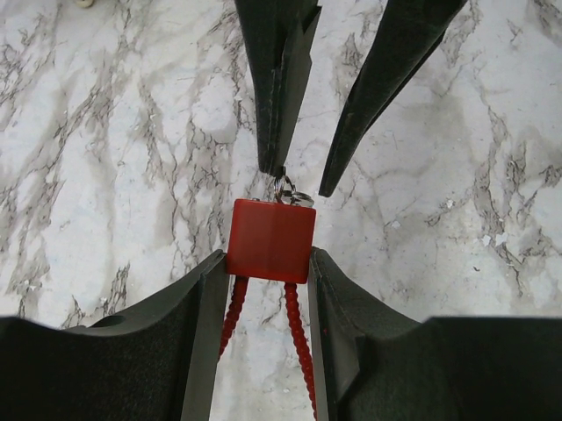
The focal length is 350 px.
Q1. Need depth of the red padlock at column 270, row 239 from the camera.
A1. Around 13.3 centimetres.

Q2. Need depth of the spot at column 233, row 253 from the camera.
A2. Around 13.3 centimetres.

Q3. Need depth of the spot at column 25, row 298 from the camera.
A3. Around 31.1 centimetres.

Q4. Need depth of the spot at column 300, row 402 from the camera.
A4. Around 24.9 centimetres.

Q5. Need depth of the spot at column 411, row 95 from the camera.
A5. Around 30.9 centimetres.

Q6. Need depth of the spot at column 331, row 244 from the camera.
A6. Around 28.0 centimetres.

